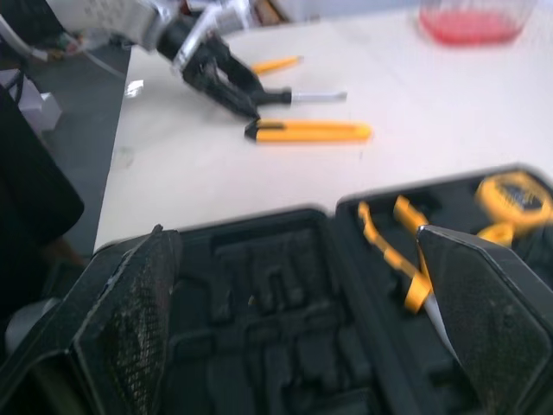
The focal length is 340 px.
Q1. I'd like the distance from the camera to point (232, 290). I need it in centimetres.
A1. 24.3

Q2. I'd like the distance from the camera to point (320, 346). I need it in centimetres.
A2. 21.0

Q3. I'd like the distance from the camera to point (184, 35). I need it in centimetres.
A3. 36.7

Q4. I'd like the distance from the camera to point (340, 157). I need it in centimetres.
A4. 35.9

